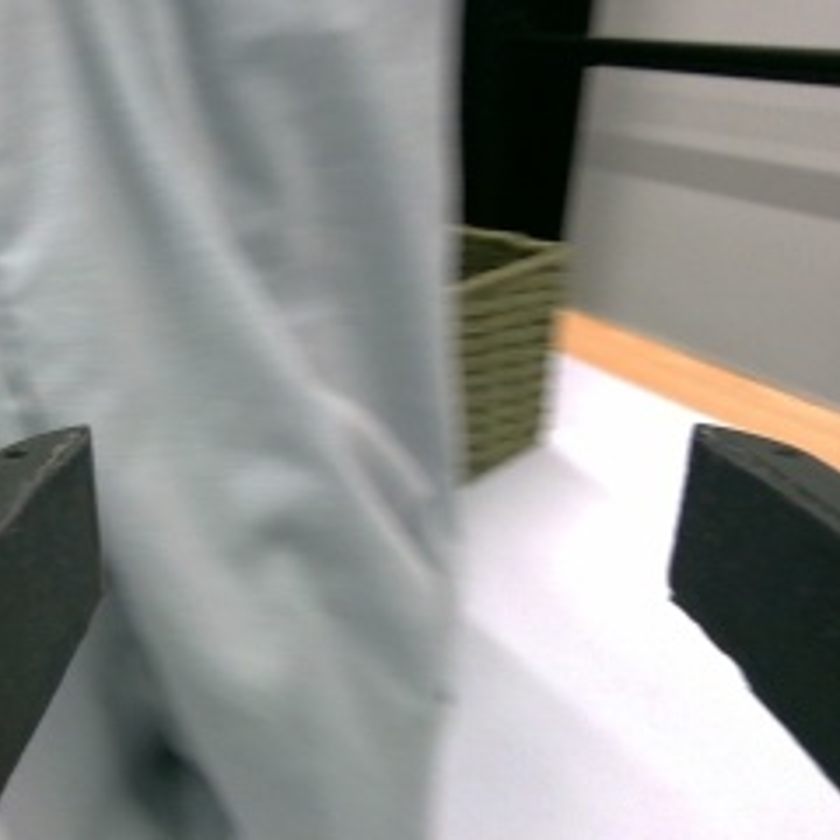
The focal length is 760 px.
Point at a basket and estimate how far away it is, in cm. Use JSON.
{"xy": [516, 267], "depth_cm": 37.3}
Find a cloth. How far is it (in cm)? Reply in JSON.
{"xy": [155, 166], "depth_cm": 20.5}
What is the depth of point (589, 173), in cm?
165.5
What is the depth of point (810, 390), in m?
1.449
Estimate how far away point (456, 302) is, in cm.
35.9
